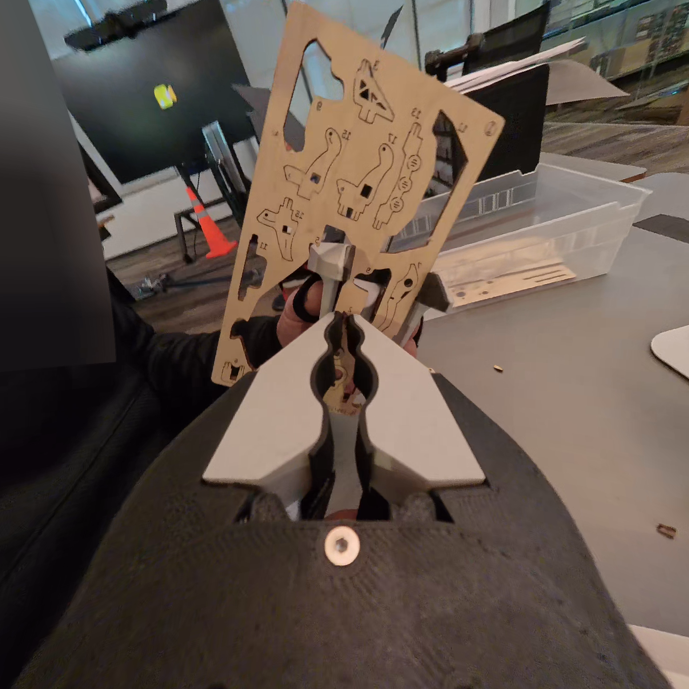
Operator: How far into the scene is the smooth gray tabletop at (544, 372), counting from the camera? (in mm)
Robot: 302
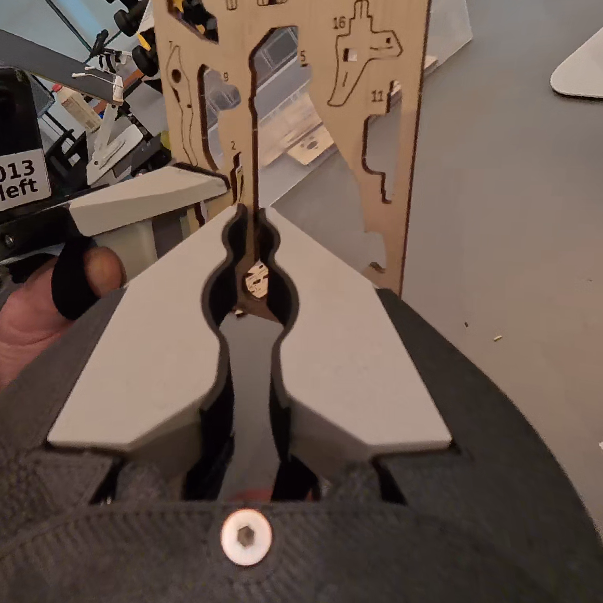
Operator: How far into the scene is the point at (593, 130), counting from the camera? (in mm)
Robot: 268
